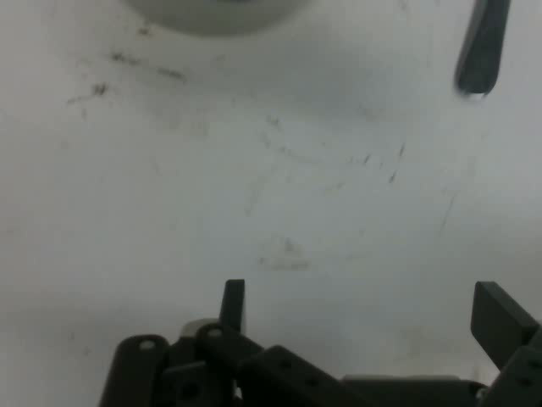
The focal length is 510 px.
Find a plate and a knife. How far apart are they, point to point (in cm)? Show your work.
Plate: at (212, 15), depth ≈ 29.2 cm
Knife: at (482, 51), depth ≈ 28.4 cm
Gap across the image ≈ 15.1 cm
Depth gap = 29.2 - 28.4 = 0.8 cm
Straight-line distance = √(gap across the image² + depth gap²) = √(15.1² + 0.8²) = 15.1 cm
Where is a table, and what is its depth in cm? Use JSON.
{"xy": [279, 170], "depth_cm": 30.4}
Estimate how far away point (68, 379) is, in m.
0.334
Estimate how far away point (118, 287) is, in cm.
32.2
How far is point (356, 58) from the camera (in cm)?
29.1
